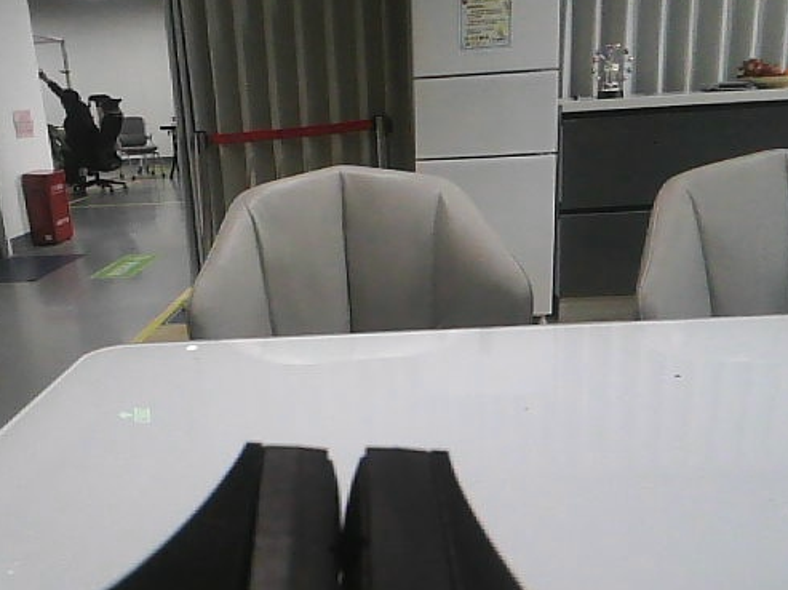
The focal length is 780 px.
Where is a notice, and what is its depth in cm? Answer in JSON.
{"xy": [486, 11], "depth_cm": 309.9}
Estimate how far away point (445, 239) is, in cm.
115.7
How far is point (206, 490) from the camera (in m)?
0.575
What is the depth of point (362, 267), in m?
1.202
